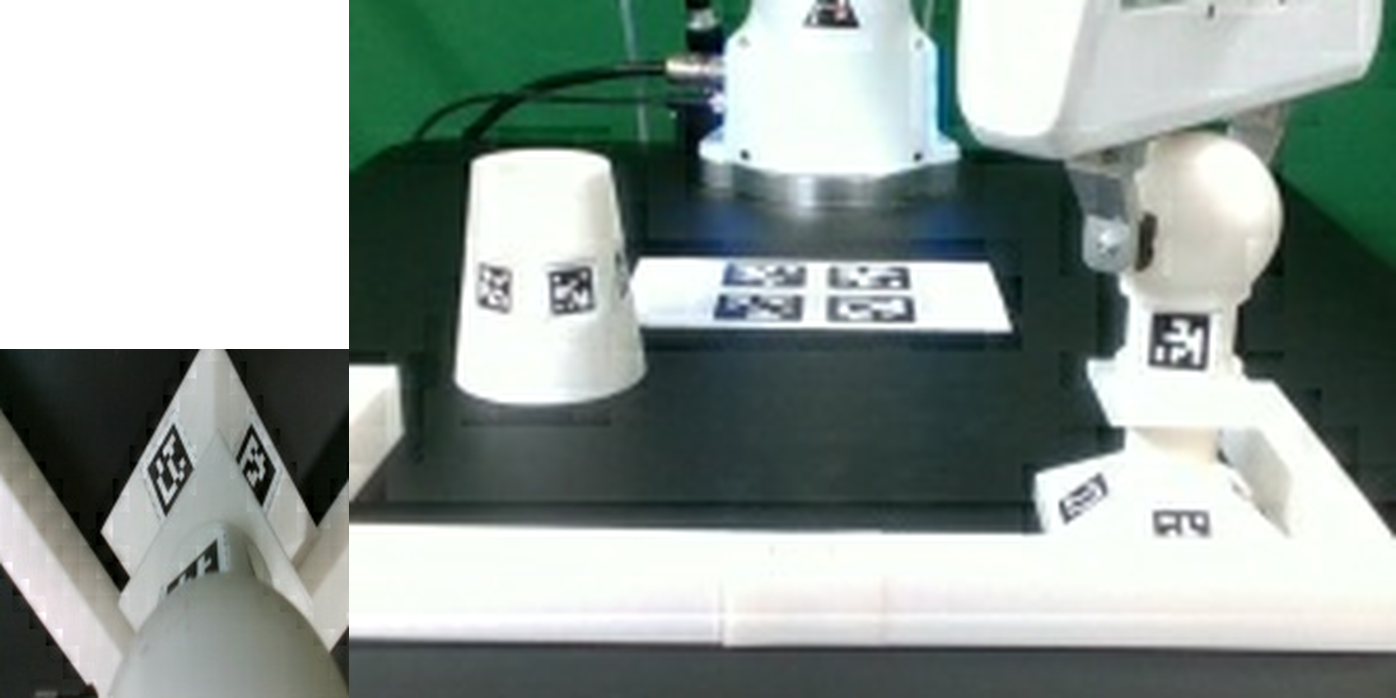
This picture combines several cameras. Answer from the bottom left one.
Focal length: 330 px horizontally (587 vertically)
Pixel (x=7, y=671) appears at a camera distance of 21.2 centimetres.
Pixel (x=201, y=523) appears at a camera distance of 12.5 centimetres.
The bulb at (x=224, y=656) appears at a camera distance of 6.4 centimetres.
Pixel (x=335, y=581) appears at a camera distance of 15.7 centimetres.
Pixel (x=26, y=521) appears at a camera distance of 16.1 centimetres.
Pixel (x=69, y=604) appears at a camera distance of 16.6 centimetres.
